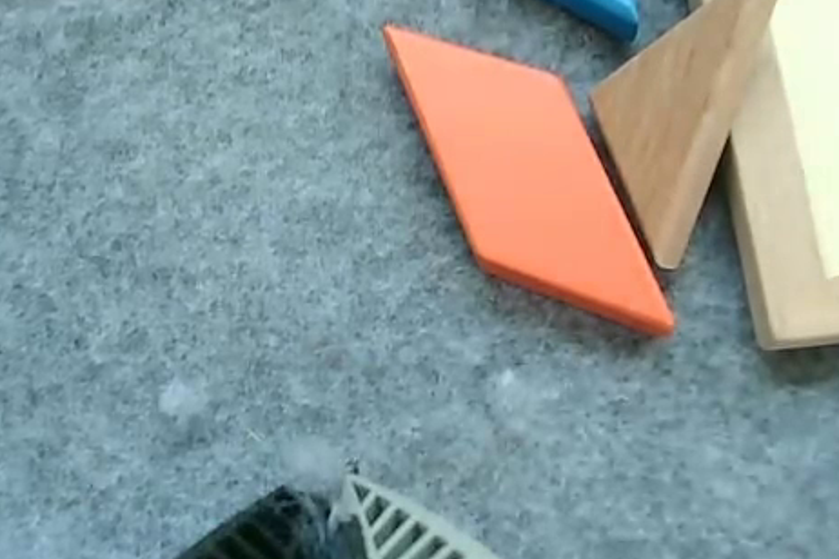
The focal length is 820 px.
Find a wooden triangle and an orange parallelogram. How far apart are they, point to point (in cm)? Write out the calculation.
Wooden triangle: at (687, 107), depth ≈ 13.5 cm
Orange parallelogram: at (522, 180), depth ≈ 14.3 cm
Gap in the image plane ≈ 2.7 cm
Depth gap = 14.3 - 13.5 = 0.8 cm
Total distance = √(gap in the image plane² + depth gap²) = √(2.7² + 0.8²) = 2.8 cm
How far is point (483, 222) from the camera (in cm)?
14.3
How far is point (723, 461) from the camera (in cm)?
13.7
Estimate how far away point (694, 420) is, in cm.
13.9
